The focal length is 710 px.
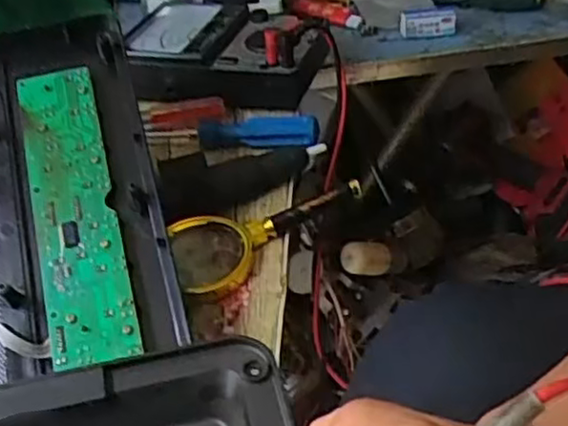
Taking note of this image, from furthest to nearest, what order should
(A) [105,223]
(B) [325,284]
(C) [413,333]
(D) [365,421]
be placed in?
(B) [325,284]
(A) [105,223]
(C) [413,333]
(D) [365,421]

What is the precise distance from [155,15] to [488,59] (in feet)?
1.078

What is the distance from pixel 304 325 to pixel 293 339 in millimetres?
26

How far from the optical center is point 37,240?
413mm

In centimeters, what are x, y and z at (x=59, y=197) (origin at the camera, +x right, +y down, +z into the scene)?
(-13.3, -0.9, 42.3)

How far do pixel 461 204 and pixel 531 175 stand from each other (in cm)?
12.8

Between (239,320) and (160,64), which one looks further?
(160,64)

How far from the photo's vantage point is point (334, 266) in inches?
32.68

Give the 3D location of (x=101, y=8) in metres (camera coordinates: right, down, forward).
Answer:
(-0.172, -0.193, 0.670)

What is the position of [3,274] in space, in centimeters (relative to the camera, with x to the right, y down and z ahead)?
(-16.1, 3.5, 40.6)

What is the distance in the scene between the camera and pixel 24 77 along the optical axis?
1.529ft

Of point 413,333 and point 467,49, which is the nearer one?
point 413,333

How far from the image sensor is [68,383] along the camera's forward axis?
0.336 m

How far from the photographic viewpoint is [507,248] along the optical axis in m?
0.921

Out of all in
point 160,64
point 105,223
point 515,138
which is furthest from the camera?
point 515,138

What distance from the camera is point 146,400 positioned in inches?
13.50

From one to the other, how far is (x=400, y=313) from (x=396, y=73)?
0.372 m

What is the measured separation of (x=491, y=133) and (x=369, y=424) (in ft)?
2.828

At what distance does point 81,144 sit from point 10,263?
85 mm

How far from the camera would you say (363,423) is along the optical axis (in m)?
0.211

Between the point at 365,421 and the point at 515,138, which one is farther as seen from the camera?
the point at 515,138

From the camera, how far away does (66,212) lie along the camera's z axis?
1.369ft

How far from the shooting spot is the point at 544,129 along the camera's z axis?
3.291 ft
